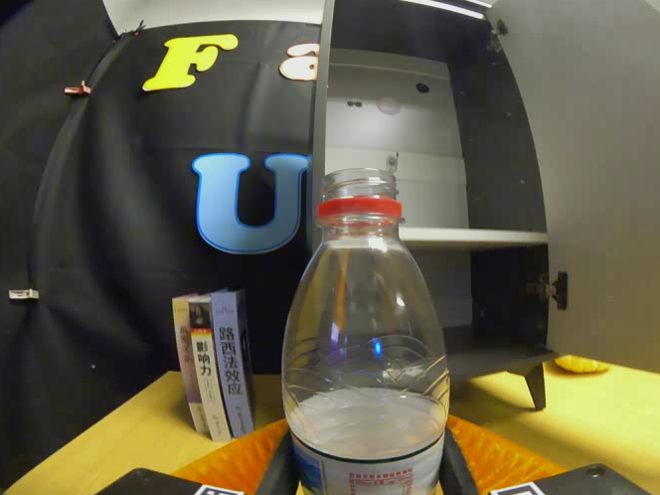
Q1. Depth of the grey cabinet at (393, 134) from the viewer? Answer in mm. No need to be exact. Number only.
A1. 692

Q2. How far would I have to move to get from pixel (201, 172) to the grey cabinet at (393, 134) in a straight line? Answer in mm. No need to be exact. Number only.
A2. 501

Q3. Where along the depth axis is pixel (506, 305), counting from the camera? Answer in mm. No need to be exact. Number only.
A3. 516

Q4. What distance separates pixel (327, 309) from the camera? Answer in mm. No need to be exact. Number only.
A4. 105

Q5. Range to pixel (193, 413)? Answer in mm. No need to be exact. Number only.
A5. 413

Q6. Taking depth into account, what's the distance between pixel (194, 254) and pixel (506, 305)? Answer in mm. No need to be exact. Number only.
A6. 725

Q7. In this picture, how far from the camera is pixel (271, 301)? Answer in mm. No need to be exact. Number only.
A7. 780

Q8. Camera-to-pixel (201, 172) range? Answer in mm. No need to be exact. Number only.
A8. 782

